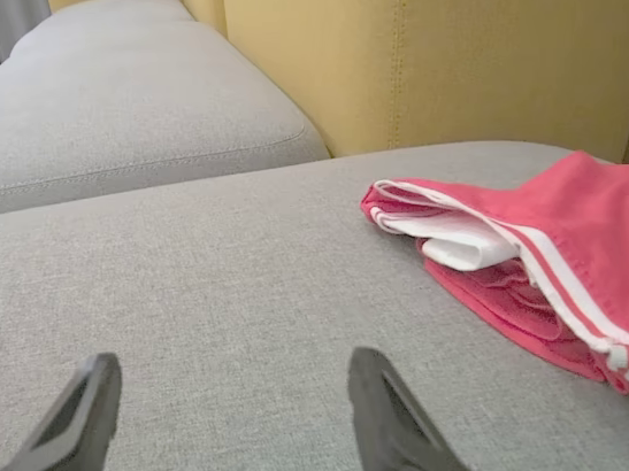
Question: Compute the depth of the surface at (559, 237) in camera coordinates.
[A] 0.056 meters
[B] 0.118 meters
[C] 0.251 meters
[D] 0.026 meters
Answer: C

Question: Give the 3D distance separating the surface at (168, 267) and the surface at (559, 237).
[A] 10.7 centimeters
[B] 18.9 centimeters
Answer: B

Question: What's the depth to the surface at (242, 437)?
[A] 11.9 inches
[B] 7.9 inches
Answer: B

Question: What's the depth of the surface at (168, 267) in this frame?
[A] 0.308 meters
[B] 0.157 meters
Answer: A

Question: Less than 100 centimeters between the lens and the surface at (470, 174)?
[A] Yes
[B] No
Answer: A

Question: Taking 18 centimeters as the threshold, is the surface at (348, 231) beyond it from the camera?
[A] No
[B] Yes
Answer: B

